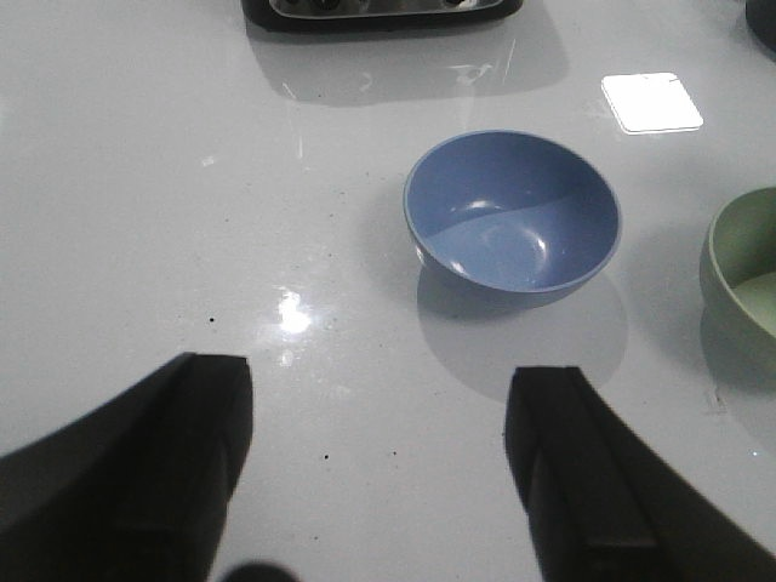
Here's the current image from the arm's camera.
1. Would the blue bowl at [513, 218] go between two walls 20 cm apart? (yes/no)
yes
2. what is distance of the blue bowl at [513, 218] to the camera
around 43 cm
